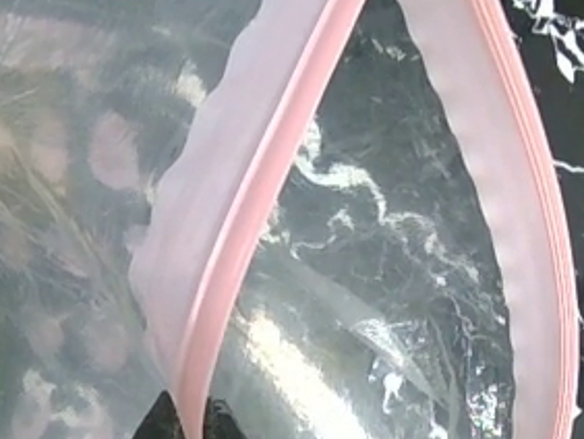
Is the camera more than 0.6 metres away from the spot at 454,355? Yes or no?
No.
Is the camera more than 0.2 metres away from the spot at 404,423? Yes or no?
Yes.
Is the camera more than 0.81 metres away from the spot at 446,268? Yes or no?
No.
